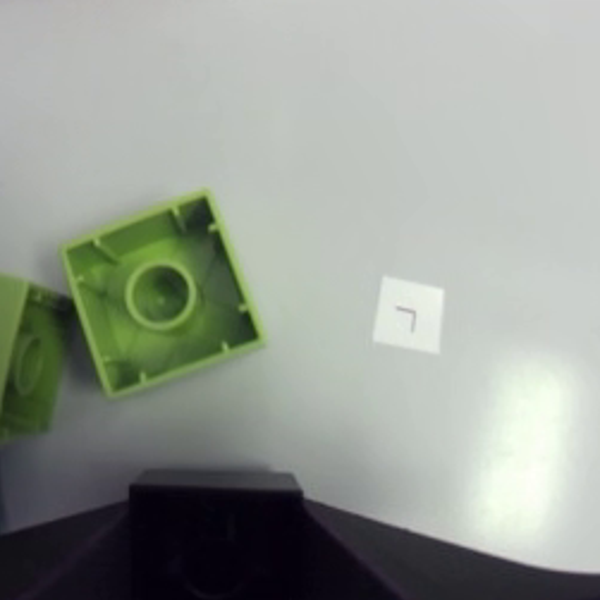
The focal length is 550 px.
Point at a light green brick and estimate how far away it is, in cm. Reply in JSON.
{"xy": [161, 290], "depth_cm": 10.4}
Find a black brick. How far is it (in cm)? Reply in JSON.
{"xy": [216, 553], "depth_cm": 9.8}
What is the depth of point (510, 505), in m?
0.116
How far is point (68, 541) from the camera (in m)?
0.071
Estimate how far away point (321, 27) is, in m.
0.119
